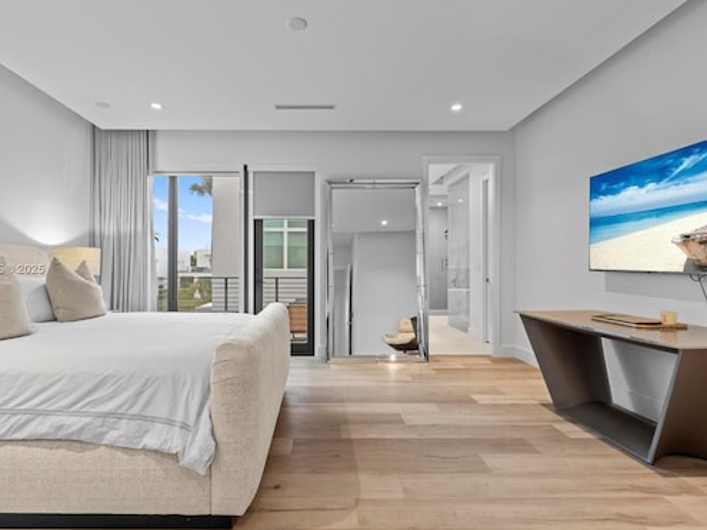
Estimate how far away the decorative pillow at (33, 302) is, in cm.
269.3
